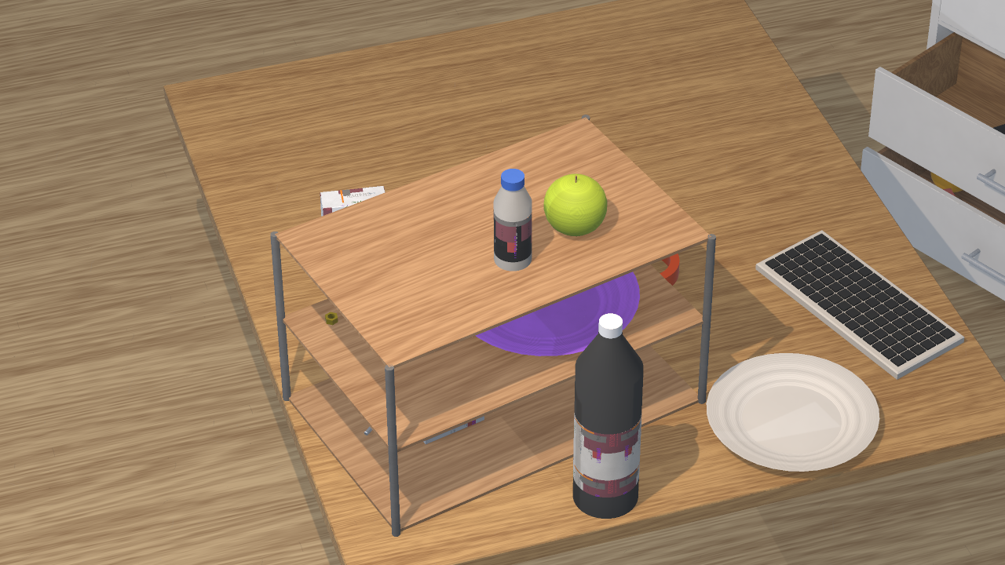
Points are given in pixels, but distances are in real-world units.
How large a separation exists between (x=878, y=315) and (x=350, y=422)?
77.7 centimetres

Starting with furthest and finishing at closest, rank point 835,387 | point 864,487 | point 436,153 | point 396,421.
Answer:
point 864,487
point 436,153
point 835,387
point 396,421

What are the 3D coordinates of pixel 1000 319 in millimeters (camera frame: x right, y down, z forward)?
(913, 68, 4950)

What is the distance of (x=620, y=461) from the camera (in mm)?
3523

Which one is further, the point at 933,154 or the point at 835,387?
the point at 933,154

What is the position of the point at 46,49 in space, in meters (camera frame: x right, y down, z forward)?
(-0.946, -0.485, 5.606)

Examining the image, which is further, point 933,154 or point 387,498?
point 933,154

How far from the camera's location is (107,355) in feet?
16.021

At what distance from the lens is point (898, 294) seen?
3905mm

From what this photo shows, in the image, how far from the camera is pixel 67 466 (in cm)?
466.7

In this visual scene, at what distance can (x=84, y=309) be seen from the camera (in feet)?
16.339

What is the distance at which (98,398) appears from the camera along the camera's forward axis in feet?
15.741

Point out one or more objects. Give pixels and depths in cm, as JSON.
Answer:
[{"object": "keyboard", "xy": [860, 304], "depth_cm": 388.8}]

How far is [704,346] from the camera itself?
12.093ft

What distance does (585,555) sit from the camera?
4502 millimetres

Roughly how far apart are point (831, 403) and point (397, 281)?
0.664 metres

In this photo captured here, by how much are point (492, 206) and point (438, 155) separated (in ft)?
1.912

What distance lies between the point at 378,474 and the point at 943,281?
172.4 cm
